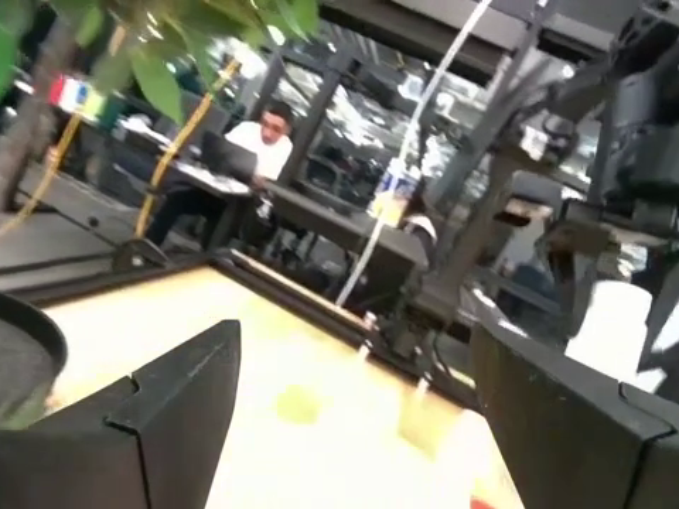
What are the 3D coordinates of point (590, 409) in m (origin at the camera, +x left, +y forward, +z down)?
(-0.035, 0.067, 0.022)

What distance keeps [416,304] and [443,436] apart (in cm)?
20.3

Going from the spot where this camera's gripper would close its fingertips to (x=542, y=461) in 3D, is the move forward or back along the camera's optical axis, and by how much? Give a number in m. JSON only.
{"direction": "back", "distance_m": 0.032}

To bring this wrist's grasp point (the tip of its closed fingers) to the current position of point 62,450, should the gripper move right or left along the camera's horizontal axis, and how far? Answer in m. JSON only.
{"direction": "left", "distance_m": 0.028}

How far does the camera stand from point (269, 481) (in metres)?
0.39

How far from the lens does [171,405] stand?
0.214ft

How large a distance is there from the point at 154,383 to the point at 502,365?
0.207ft

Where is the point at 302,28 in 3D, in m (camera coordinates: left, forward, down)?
(0.020, 0.235, -0.116)

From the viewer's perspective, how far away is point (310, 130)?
4.093ft

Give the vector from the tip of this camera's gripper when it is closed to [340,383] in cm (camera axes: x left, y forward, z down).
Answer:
(0.2, 53.1, 16.1)

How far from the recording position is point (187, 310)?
2.048 ft

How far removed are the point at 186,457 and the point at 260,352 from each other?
0.56 metres

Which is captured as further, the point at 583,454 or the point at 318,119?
the point at 318,119

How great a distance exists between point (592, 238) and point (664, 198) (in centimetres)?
4.8

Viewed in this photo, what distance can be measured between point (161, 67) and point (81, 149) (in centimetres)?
429.1

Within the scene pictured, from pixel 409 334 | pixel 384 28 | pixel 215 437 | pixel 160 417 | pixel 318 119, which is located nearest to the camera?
pixel 160 417

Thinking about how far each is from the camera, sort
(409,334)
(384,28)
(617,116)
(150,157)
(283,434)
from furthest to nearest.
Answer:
(384,28) > (150,157) > (409,334) > (283,434) > (617,116)

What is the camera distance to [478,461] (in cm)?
62.3

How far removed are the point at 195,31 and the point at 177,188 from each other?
247.7cm

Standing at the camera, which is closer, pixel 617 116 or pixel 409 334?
pixel 617 116

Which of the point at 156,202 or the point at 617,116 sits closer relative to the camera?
the point at 617,116

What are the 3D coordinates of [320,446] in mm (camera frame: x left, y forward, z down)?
(21, 475, 200)

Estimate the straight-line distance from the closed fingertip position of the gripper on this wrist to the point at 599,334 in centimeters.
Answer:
27.2

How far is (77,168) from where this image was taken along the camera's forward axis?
12.753ft

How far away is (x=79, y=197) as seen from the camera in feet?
12.62

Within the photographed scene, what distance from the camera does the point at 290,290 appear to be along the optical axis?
880 mm

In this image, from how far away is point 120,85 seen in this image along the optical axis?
250mm
